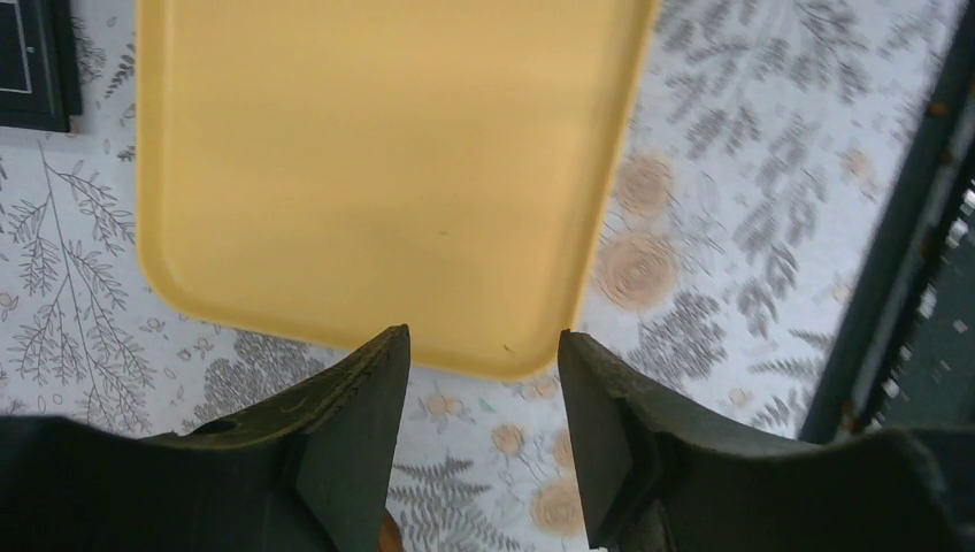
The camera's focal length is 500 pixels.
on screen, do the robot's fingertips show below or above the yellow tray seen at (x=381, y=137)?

In the image, the robot's fingertips are below the yellow tray seen at (x=381, y=137).

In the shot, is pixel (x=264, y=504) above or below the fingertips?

In the shot, pixel (x=264, y=504) is below the fingertips.

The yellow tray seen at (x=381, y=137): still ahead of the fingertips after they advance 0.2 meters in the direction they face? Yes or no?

no

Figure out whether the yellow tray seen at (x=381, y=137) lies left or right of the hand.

Left for the yellow tray seen at (x=381, y=137).

